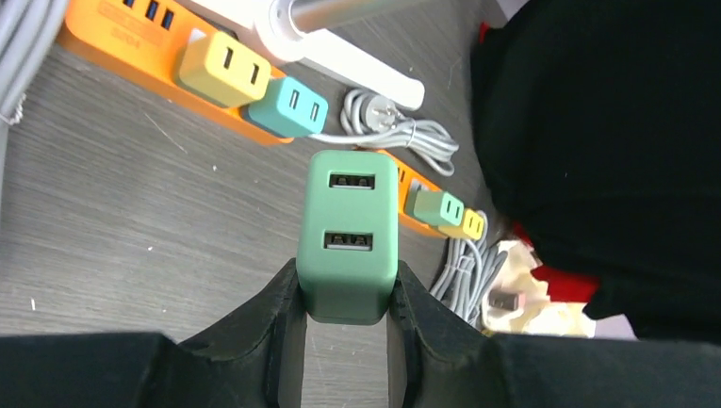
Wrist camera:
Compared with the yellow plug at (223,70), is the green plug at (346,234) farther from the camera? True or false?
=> False
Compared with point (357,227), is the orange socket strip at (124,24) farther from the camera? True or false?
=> True
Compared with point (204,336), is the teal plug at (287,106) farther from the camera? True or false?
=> True
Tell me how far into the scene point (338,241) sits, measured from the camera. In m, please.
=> 0.104
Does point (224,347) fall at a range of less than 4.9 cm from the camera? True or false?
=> False
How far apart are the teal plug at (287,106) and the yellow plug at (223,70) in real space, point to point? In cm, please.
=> 4.4
